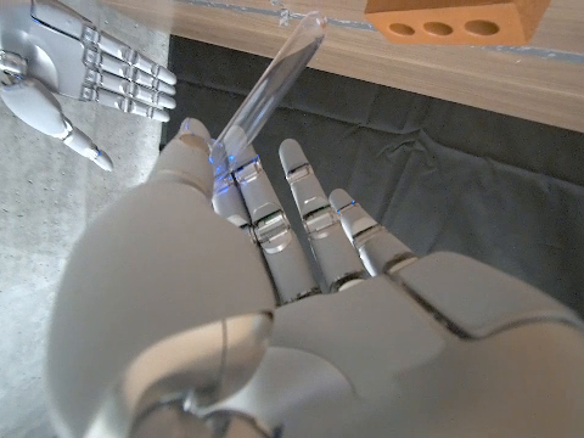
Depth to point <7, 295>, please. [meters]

0.709 meters

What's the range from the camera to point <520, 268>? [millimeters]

523 millimeters

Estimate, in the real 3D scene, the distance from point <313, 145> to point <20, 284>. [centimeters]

92.5 centimeters

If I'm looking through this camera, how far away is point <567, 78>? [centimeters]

31.6 centimeters

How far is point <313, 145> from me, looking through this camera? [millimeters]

669 millimeters

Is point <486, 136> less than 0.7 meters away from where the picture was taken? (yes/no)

Yes

